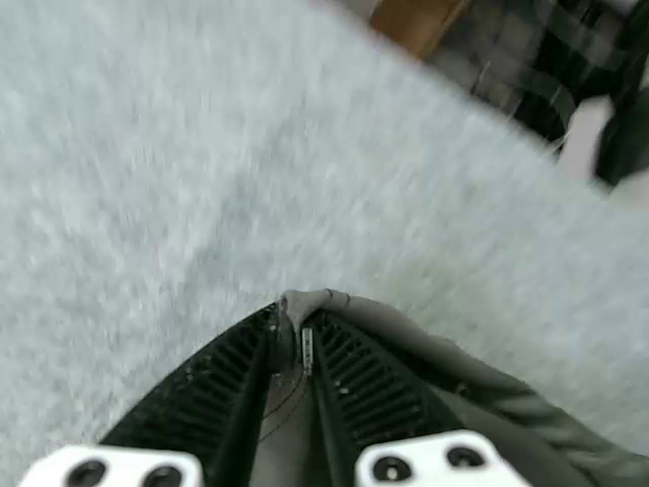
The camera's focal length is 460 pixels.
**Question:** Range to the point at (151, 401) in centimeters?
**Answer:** About 9.2 centimetres.

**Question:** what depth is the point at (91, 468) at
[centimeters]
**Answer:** It's about 7.2 centimetres away.

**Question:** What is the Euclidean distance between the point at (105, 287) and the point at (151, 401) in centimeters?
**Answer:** That's roughly 22.6 centimetres.

